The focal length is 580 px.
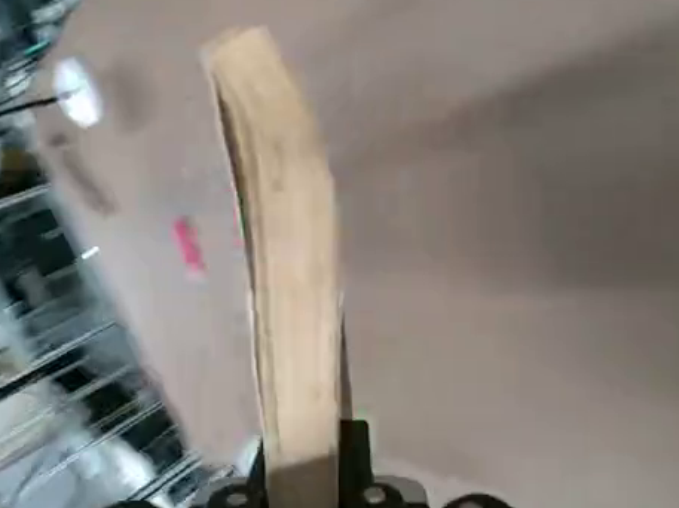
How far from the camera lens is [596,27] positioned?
0.399m

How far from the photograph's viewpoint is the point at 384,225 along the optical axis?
2.183 ft

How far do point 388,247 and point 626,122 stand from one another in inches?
12.54

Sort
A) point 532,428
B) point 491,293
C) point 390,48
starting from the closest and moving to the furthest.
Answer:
1. point 390,48
2. point 491,293
3. point 532,428

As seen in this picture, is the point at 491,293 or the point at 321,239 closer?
the point at 321,239

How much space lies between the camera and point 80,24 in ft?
3.485

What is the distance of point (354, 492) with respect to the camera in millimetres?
113

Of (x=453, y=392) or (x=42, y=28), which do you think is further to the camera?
(x=42, y=28)

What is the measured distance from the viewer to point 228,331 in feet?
3.842

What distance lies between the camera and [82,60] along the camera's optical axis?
1.130m

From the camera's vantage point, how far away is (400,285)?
69.2 cm

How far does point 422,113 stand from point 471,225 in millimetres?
119

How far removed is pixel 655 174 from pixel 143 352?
5.310ft

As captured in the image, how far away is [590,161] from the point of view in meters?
0.445

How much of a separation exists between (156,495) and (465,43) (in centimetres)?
173.7

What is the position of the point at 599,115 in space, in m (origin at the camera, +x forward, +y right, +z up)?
(0.425, 0.196, 0.105)

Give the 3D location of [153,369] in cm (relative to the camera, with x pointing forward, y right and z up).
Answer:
(175.8, -56.0, -34.8)

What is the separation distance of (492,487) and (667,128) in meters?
0.515

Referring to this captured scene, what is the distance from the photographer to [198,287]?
1.184m

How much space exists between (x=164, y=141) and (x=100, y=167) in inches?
15.54

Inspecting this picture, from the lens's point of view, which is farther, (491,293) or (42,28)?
(42,28)

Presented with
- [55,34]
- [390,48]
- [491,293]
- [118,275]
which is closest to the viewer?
[390,48]

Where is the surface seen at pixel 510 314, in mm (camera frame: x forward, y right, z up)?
(579, 173, -61)
